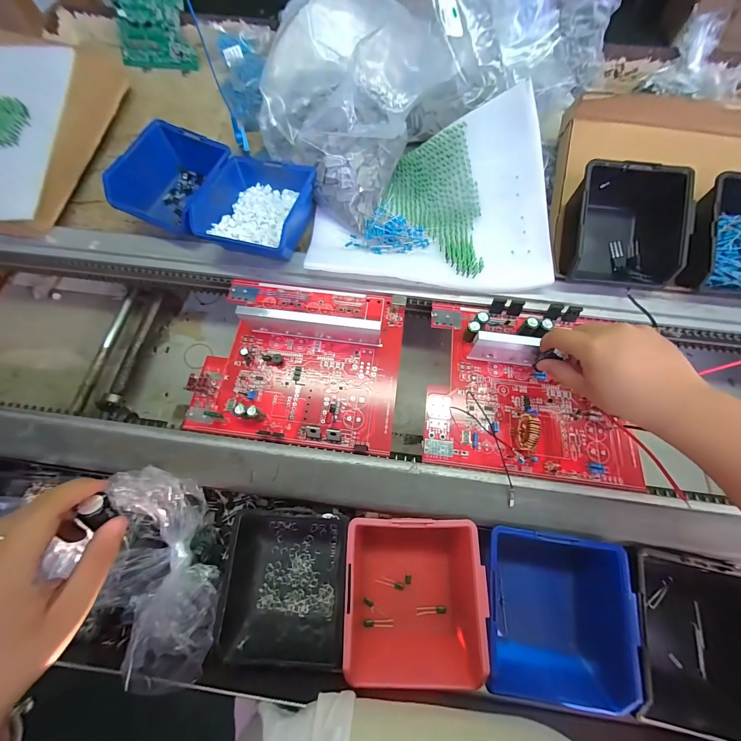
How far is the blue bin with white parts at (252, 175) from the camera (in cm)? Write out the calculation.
Edge pixels: (193, 196), (312, 216)
Actual size ≈ 15.2 cm
Size in pixels = √((312 − 193)² + (216 − 196)²) = 121 px
Focal length ≈ 310 px
Depth = focal length × actual size ÷ size in pixels = 310 × 15.2 ÷ 121 = 38.9 cm
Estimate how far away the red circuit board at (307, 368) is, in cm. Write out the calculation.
Edge pixels: (189, 378), (395, 406)
Actual size ≈ 23.3 cm
Size in pixels = √((395 − 189)² + (406 − 378)²) = 208 px
Depth = focal length × actual size ÷ size in pixels = 310 × 23.3 ÷ 208 = 34.7 cm
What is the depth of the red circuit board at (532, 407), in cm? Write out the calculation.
Edge pixels: (423, 451), (639, 451)
Actual size ≈ 23.6 cm
Size in pixels = 639 − 423 = 216 px
Depth = focal length × actual size ÷ size in pixels = 310 × 23.6 ÷ 216 = 33.9 cm
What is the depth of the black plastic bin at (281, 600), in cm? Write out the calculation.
Edge pixels: (281, 513), (281, 666)
Actual size ≈ 14.6 cm
Size in pixels = 666 − 513 = 153 px
Depth = focal length × actual size ÷ size in pixels = 310 × 14.6 ÷ 153 = 29.6 cm
